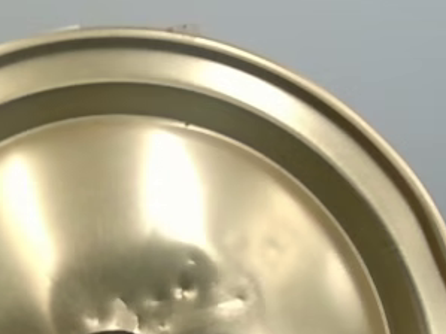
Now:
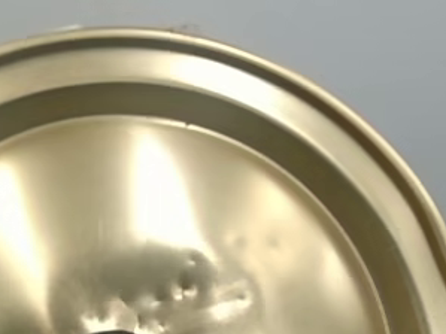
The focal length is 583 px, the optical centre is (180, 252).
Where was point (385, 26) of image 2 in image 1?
[401, 113]
